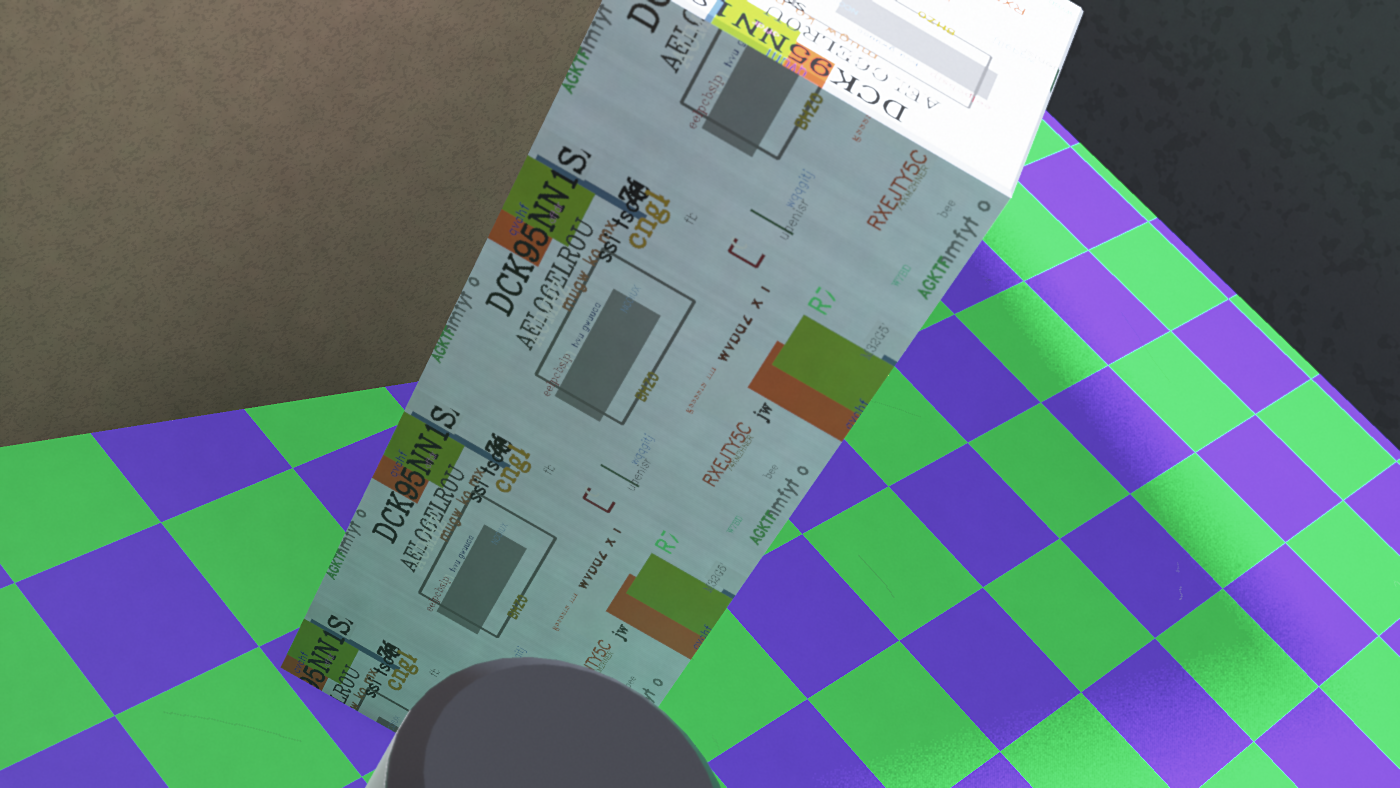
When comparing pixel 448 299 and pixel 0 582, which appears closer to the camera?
pixel 0 582

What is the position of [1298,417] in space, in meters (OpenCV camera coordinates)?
(0.186, 0.007, 0.691)

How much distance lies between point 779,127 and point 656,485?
3.26 inches

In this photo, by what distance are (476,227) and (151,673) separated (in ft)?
0.407

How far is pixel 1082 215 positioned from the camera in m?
0.717

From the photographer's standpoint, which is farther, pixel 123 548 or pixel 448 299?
pixel 448 299

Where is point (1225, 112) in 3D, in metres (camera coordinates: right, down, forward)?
(0.183, -0.098, 0.776)

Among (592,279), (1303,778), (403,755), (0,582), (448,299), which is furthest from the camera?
(1303,778)

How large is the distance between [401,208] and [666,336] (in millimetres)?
121

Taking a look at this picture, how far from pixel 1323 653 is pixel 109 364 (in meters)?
0.341

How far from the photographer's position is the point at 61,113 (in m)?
0.412

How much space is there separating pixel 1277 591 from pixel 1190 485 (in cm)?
4.0

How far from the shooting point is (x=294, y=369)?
1.693 feet

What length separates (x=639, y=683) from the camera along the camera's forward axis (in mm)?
442

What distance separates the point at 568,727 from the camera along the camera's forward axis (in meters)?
0.322

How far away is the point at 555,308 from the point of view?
15.41 inches

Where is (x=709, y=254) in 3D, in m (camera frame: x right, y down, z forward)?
(0.002, -0.023, 0.374)

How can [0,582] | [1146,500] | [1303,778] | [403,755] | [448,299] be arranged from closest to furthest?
[403,755] < [0,582] < [448,299] < [1303,778] < [1146,500]

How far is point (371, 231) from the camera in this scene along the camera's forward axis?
0.489 metres

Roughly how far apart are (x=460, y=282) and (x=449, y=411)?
11.3 cm

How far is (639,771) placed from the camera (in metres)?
0.322

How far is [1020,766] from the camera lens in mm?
544
